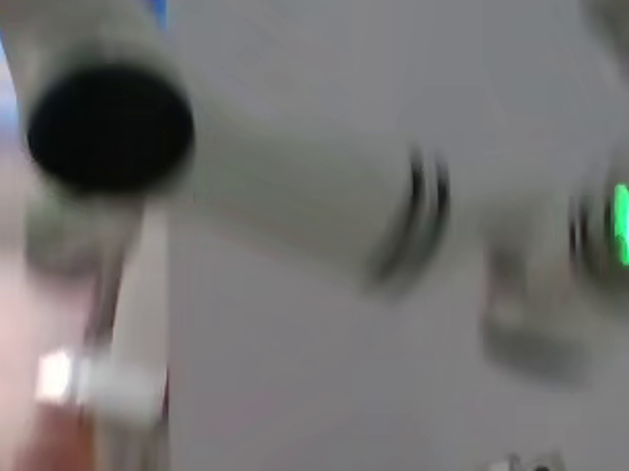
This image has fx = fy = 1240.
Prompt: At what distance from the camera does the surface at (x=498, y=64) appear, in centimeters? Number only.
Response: 71.4

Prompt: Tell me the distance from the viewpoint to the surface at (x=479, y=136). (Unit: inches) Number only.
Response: 28.6

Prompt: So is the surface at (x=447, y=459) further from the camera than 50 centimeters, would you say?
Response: yes

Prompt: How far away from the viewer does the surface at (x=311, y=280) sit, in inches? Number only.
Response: 30.8

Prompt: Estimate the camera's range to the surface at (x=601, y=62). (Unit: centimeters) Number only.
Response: 70.0

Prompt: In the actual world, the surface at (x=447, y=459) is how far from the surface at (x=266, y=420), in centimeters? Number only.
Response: 11.9

